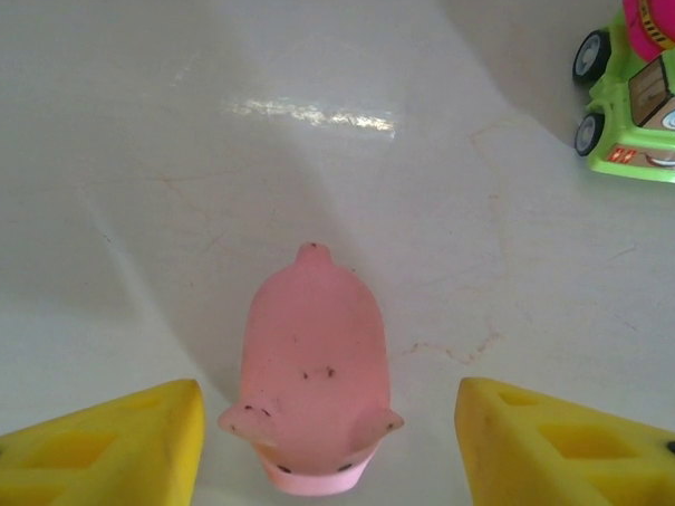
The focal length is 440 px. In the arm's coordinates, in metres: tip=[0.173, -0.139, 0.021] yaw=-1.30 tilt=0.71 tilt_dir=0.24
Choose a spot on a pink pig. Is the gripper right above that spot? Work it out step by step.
Pink pig: at (315, 416)
Going straight down, the gripper lands at: (329, 400)
Gap right in the picture ≈ -0.002 m
Gap up in the picture ≈ -0.001 m
Picture right, in the arm's axes = (cos(yaw), sin(yaw)) = (cos(-1.30), sin(-1.30)) = (0.267, -0.964)
Picture up, in the arm's axes = (-sin(yaw), cos(yaw)) = (0.964, 0.267)
Move = gap right × picture right + gap up × picture up = -0.002 × (0.267, -0.964) + (-0.001) × (0.964, 0.267) = (-0.001, 0.002) m
Goal = tip + move = (0.173, -0.139) + (-0.001, 0.002) = (0.172, -0.137) m
Distance to move = √((-0.001)² + 0.002²) = 0.002 m
Lined up (within 0.02 m)? 0.002 < 0.02, so yes
